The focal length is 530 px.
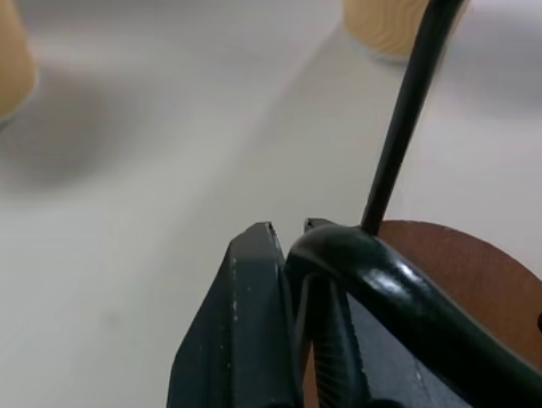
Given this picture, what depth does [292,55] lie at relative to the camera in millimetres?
260

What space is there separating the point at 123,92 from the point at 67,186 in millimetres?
56

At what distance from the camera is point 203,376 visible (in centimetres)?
6.4

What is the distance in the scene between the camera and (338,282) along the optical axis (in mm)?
68

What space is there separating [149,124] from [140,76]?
3.2cm

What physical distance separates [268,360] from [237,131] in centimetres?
17.9

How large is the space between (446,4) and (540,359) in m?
0.106

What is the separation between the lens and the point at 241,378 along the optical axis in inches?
2.43

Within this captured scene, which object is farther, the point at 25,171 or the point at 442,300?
the point at 25,171

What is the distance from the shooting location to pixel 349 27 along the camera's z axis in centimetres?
25.9

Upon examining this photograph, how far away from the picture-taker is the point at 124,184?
0.221 meters

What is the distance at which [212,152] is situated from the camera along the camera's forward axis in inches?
8.99

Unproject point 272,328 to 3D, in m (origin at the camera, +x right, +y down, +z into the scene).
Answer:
(0.000, 0.016, 0.068)

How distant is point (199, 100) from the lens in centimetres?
24.5

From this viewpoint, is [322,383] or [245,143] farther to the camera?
[245,143]

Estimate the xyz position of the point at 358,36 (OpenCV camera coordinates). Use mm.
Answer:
(43, -81, 255)

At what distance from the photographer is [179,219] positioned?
210 mm

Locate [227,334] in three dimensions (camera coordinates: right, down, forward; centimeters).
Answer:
(-0.6, 1.7, 6.9)

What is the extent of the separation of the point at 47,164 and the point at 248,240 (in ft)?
0.566

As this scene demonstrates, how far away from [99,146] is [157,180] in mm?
36

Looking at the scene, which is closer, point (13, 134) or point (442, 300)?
point (442, 300)
